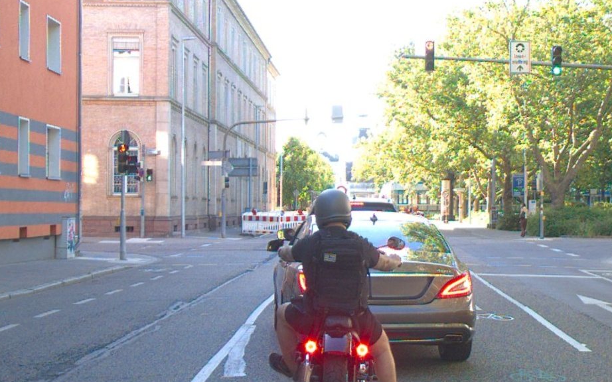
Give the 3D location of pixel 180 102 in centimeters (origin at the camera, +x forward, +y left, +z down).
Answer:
(5187, 595, -404)

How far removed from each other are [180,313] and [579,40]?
36.6 metres

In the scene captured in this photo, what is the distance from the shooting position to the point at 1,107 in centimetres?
2524

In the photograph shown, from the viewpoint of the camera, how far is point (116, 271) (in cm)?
2620

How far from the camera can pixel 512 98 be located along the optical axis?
54671 mm

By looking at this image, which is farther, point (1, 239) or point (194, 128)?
point (194, 128)

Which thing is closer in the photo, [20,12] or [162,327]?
[162,327]

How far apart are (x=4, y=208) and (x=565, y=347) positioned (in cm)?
1701

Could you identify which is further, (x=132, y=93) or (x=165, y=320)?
(x=132, y=93)

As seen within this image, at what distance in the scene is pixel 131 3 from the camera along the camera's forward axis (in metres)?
48.9

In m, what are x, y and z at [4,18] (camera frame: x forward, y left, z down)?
(25.41, 6.94, -3.81)

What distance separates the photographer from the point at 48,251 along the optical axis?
2944 centimetres

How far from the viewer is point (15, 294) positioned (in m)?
19.1

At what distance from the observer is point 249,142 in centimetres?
7813

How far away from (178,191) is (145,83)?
17.8 feet

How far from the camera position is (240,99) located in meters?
73.7

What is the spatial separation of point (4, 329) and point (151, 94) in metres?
35.5

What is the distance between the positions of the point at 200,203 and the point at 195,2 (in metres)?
10.1

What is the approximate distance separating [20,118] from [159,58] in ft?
74.5

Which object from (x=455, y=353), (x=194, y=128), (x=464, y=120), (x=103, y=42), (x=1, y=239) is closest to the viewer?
(x=455, y=353)

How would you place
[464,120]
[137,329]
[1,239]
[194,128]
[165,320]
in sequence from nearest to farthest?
[137,329], [165,320], [1,239], [194,128], [464,120]

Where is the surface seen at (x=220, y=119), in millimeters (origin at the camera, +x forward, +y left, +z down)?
(63803, 5018, -4049)

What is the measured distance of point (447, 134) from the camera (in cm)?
7258
